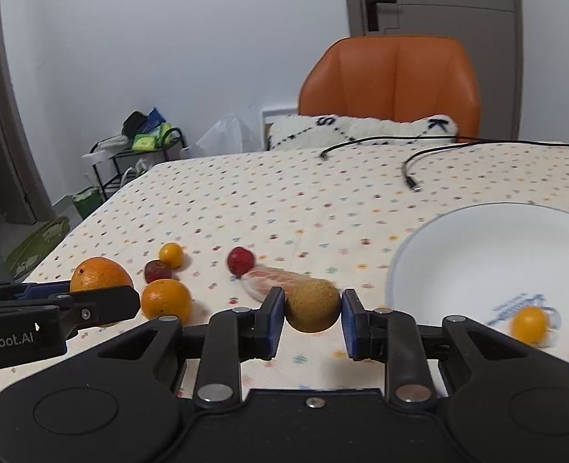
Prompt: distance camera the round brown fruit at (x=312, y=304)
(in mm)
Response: about 126 millimeters

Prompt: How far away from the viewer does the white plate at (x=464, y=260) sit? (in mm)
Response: about 229 millimeters

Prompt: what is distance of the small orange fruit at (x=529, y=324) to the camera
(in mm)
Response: about 154 millimeters

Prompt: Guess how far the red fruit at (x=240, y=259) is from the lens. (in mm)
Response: about 275 millimeters

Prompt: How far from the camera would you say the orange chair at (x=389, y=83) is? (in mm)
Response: about 790 millimeters

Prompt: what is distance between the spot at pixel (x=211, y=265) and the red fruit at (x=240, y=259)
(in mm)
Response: about 43 millimeters

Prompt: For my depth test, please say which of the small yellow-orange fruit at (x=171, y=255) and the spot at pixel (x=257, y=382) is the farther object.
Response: the small yellow-orange fruit at (x=171, y=255)

